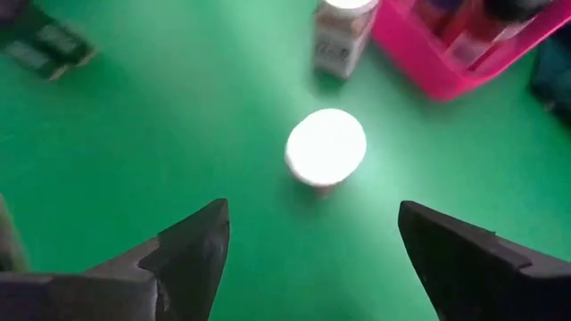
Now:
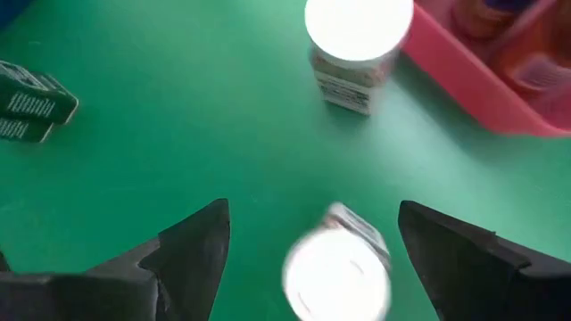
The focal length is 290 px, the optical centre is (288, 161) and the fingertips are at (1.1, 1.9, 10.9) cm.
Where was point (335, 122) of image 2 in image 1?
[320, 86]
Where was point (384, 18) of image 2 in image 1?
out of view
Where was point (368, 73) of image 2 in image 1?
[353, 23]
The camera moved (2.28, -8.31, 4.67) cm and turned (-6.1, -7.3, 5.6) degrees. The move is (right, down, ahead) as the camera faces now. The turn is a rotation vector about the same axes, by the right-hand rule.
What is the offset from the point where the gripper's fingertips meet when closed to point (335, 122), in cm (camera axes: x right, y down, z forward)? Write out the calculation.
Match in image 1: (320, 86)
Lens distortion: small
Without the rotation = (320, 86) rotated by (6.1, 7.3, -5.6) degrees = (350, 45)
Shift in y = 45 − 122 = -77 px
Pixels from centre = 45 − 161 = -116 px
Depth = (focal length × move down − pixels from centre × move ahead) / shift = (290 × (-8.31) − (-116) × 4.67) / (-77) = (-2409.9 − (-541.72)) / (-77) = -1868.18 / (-77) = 24.3 cm
Right of the camera = (x − centre x) × depth / focal length = (335 − 288) × 24.3 / 290 = 3.9 cm
Down from the camera = (y − centre y) × depth / focal length = (122 − 161) × 24.3 / 290 = -3.3 cm
Offset = (right, down, depth) − fingertips = (3.9, -3.3, 24.3) − (1.1, 1.9, 10.9) = (2.8, -5.2, 13.4) cm
Would the fingertips close on that exact spot? no
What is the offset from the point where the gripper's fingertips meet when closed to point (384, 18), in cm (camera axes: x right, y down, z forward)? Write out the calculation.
Match in image 1: out of view, so can't triangulate
Depth by eye ≈ 12.6 cm
Right of the camera = (x − centre x) × depth / focal length = (384 − 288) × 12.6 / 290 = 4.2 cm
Down from the camera = (y − centre y) × depth / focal length = (18 − 161) × 12.6 / 290 = -6.2 cm
Offset = (right, down, depth) − fingertips = (4.2, -6.2, 12.6) − (1.1, 1.9, 10.9) = (3.1, -8.1, 1.7) cm
Would the fingertips close on that exact spot? no
